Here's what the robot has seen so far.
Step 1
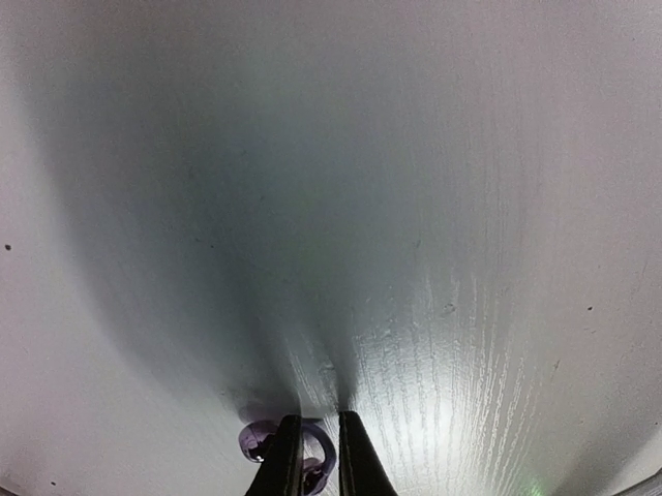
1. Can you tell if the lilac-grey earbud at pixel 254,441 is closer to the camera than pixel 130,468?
yep
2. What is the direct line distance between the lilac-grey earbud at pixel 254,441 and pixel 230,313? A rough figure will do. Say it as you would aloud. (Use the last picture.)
five centimetres
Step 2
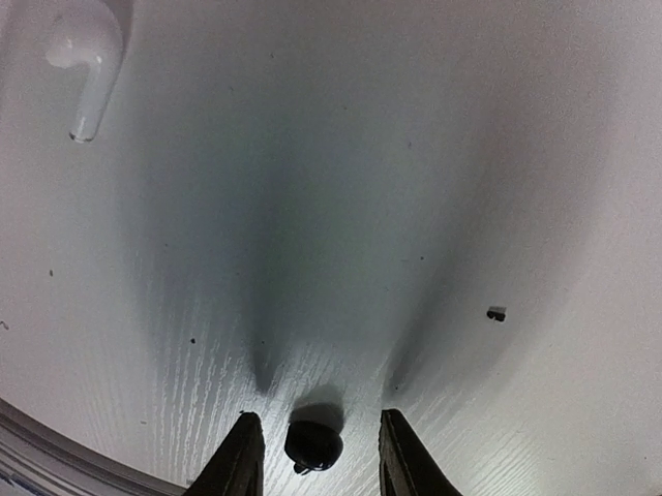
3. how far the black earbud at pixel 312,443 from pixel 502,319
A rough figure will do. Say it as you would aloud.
seven centimetres
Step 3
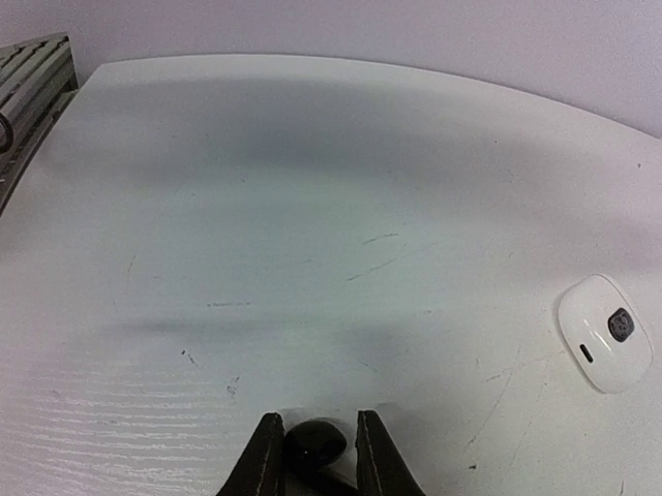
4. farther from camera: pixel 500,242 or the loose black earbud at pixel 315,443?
pixel 500,242
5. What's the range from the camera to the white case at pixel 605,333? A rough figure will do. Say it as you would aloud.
eleven centimetres
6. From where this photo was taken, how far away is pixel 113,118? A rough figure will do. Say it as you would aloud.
eighteen centimetres
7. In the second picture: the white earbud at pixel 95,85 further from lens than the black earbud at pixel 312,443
nope
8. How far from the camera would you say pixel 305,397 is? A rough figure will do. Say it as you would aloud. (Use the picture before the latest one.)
ten centimetres
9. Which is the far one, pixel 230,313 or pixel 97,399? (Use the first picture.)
pixel 97,399
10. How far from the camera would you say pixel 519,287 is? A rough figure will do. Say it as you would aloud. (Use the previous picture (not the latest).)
eight centimetres
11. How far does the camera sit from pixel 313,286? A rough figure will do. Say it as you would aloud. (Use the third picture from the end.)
seven centimetres
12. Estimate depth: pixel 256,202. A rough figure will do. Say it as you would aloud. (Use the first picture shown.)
six centimetres
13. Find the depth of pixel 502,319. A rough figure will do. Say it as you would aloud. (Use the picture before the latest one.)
eight centimetres
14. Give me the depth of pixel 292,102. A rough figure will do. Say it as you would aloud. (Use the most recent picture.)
twenty-one centimetres
